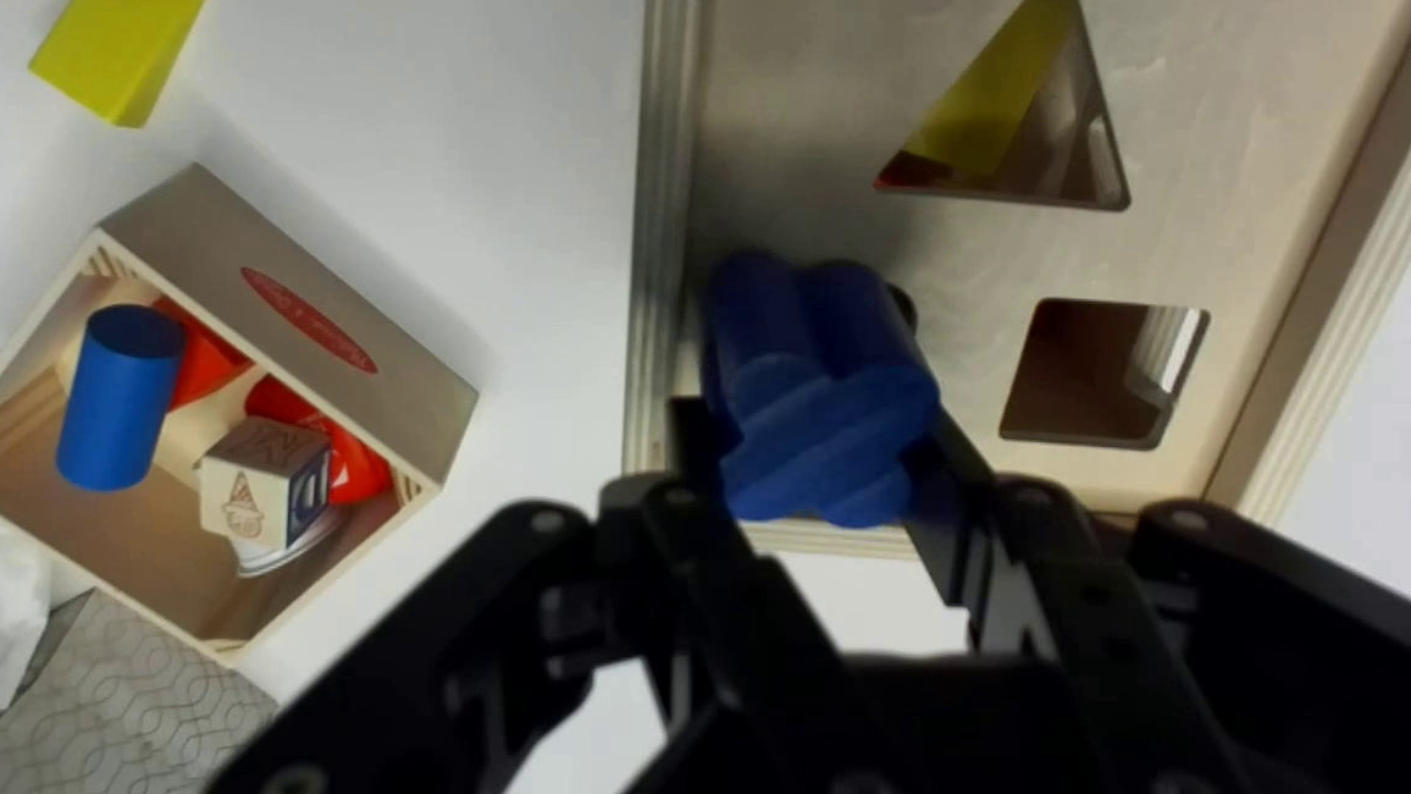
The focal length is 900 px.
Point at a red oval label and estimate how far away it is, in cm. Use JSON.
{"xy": [306, 321], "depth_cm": 30.4}
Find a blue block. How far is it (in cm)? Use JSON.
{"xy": [818, 403], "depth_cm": 14.3}
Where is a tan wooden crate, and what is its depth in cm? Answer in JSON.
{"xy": [405, 397], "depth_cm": 31.6}
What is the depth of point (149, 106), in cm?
30.2
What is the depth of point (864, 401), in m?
0.143
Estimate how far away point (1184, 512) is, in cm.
11.8
